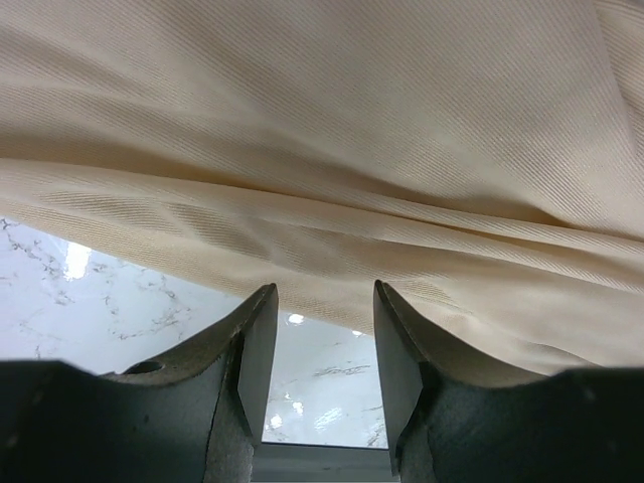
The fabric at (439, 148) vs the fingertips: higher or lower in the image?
The fabric at (439, 148) is higher in the image.
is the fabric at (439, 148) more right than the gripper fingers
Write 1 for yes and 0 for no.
1
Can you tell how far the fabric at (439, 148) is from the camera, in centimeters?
Close to 13.8 cm.
